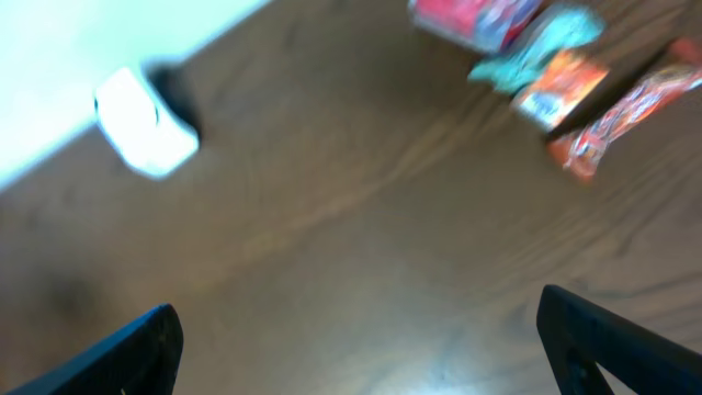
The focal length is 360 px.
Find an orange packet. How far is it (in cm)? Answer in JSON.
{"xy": [552, 98], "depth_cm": 36.7}
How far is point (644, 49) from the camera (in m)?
0.38
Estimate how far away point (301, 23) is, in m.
0.52
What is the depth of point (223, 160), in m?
0.51
